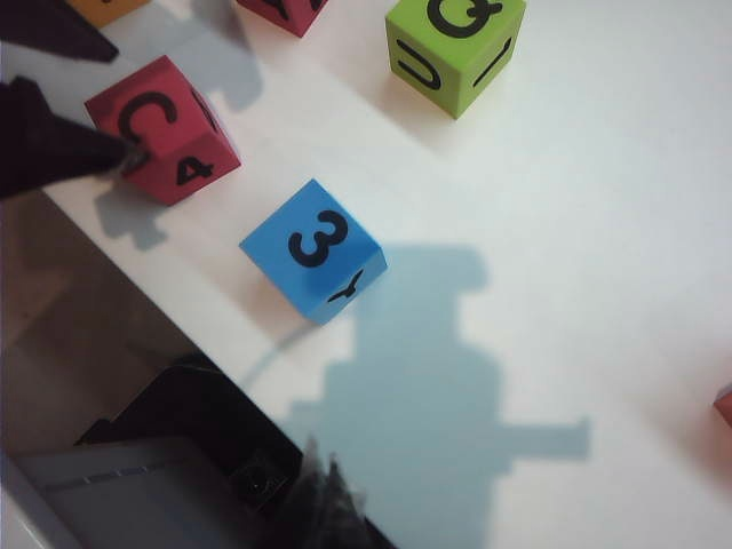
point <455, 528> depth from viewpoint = 272 mm
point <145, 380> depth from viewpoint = 1096 mm
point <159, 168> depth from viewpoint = 274 mm
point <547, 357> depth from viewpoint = 282 mm
